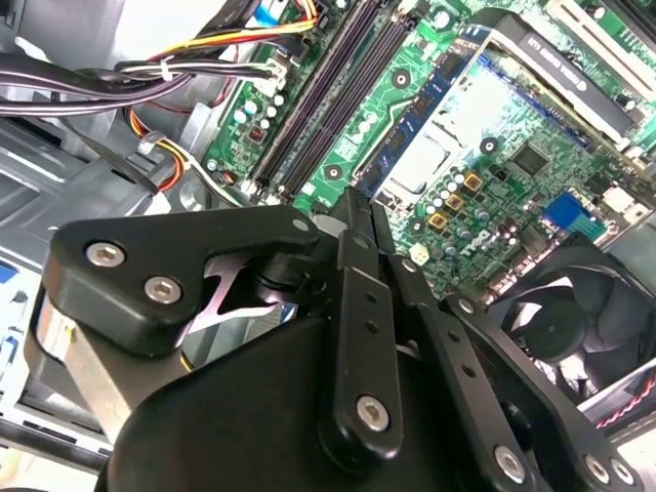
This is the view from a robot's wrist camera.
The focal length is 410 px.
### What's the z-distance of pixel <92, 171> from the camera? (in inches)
8.6

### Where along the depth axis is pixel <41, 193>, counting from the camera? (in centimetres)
19.0

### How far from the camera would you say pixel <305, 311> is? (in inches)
4.4

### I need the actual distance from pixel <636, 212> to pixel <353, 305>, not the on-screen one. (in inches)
10.1

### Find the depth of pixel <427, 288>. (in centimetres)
12.6

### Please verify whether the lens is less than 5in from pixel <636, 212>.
no

